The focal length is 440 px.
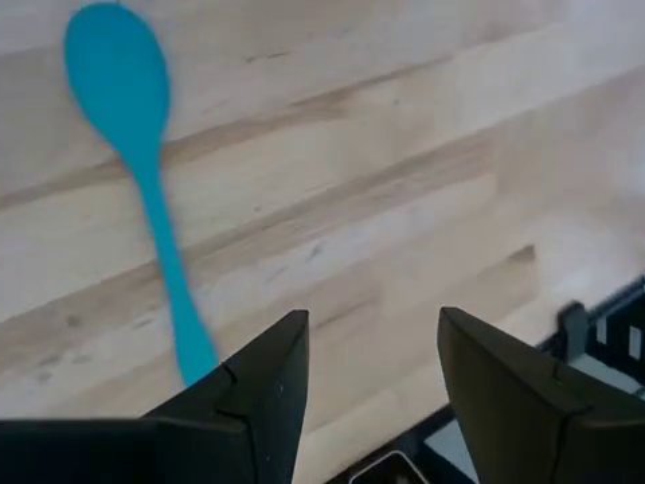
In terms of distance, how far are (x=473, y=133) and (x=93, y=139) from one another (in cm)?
20.3

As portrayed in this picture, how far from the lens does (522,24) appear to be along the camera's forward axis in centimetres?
25.7

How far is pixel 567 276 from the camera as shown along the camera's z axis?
339 mm

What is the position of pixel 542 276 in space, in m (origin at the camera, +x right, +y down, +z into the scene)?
(0.166, 0.026, 0.324)

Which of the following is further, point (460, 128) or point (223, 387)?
point (460, 128)

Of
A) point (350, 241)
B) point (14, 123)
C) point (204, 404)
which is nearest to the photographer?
point (204, 404)

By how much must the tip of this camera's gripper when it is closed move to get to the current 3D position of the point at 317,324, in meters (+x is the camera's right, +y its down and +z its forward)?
(-0.015, 0.026, 0.135)

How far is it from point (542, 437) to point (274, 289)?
0.174 metres

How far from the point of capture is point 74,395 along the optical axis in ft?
0.638

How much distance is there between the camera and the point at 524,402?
0.217ft

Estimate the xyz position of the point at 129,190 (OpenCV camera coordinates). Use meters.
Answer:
(-0.081, -0.022, 0.185)

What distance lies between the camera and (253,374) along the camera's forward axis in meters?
0.071

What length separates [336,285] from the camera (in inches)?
9.56

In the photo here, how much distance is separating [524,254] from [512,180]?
0.192 ft

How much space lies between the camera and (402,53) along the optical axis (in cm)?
22.7

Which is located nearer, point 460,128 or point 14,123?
point 14,123

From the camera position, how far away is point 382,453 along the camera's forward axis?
288 mm

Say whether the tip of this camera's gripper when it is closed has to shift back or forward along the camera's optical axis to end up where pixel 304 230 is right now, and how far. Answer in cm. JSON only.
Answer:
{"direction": "forward", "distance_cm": 11.7}

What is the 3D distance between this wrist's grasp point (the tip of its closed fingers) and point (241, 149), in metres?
0.122

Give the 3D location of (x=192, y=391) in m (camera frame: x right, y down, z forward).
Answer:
(-0.020, 0.023, 0.066)

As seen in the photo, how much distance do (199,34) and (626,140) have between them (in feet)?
1.054

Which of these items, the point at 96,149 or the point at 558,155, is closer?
the point at 96,149

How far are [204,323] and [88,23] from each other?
13.5cm

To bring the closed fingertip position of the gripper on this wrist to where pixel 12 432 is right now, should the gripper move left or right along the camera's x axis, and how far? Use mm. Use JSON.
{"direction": "left", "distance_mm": 37}

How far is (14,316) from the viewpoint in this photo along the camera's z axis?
0.579 feet

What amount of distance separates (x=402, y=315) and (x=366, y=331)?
1.06 inches

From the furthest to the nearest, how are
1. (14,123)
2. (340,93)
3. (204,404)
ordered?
(340,93) > (14,123) > (204,404)
